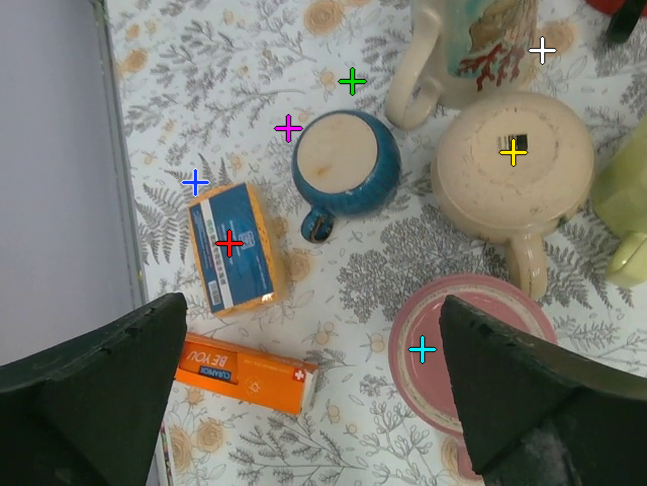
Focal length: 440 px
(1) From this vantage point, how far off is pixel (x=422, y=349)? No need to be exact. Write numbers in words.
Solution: Twenty-three centimetres
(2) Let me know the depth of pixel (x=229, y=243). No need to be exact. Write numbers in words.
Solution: Thirty-seven centimetres
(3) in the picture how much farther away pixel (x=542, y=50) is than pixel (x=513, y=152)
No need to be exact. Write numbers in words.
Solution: Nine centimetres
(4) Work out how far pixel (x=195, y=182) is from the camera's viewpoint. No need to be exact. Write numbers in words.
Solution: Forty-three centimetres
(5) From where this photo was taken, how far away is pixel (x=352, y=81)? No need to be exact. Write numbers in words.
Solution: Forty centimetres
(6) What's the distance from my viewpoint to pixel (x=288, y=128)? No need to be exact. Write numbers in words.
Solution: Forty-one centimetres
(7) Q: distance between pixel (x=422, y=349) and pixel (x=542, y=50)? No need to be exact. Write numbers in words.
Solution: Twenty-seven centimetres
